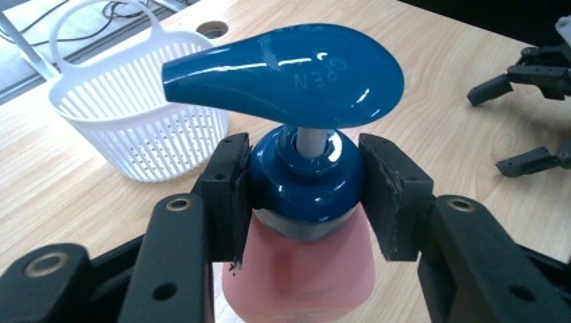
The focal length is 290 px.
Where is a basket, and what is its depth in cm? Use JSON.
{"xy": [135, 121], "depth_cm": 21.5}
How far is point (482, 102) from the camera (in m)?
0.342
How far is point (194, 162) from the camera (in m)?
0.285
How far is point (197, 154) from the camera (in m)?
0.281
